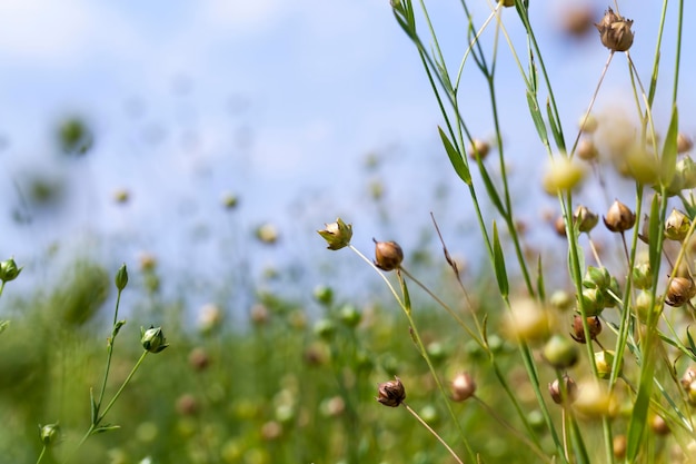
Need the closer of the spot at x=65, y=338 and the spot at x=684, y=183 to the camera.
The spot at x=684, y=183.
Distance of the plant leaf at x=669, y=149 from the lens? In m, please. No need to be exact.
Approx. 0.23 meters.
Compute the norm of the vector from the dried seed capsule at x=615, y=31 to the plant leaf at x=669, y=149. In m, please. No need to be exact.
Approx. 0.04 meters.
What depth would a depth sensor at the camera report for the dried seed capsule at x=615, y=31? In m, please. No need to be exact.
Approx. 0.26 meters.
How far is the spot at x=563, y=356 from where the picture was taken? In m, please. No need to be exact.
Approx. 0.21 meters.
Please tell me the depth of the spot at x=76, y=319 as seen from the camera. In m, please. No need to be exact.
Approx. 0.29 meters.
